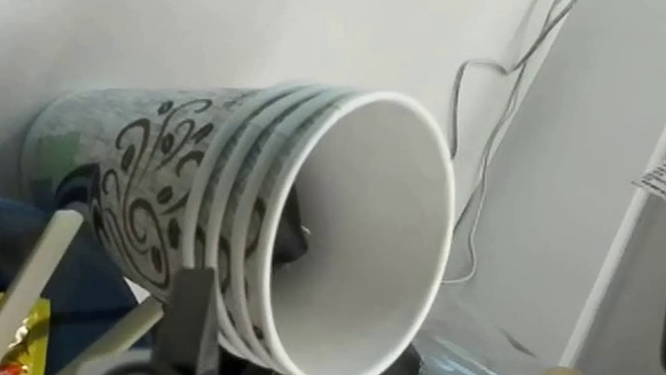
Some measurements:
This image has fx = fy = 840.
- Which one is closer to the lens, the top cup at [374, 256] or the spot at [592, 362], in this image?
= top cup at [374, 256]
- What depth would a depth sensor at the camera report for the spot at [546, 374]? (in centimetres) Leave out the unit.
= 36.8
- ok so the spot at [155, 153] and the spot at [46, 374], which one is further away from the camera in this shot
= spot at [46, 374]
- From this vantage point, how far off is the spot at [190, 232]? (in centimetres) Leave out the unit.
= 22.7
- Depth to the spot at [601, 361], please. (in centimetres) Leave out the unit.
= 48.0
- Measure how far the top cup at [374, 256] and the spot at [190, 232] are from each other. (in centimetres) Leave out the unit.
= 7.3
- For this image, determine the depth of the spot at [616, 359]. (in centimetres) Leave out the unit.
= 47.8
